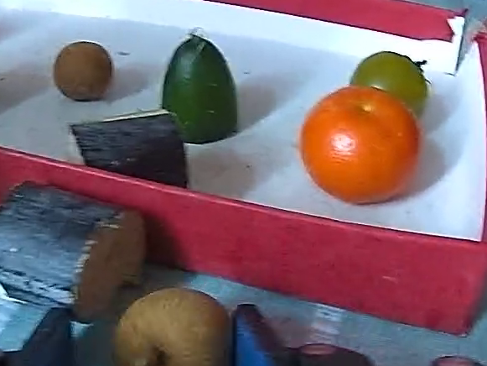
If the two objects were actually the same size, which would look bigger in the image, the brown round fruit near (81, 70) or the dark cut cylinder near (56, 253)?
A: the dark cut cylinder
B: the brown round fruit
A
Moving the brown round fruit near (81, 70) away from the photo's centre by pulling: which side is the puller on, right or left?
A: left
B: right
A
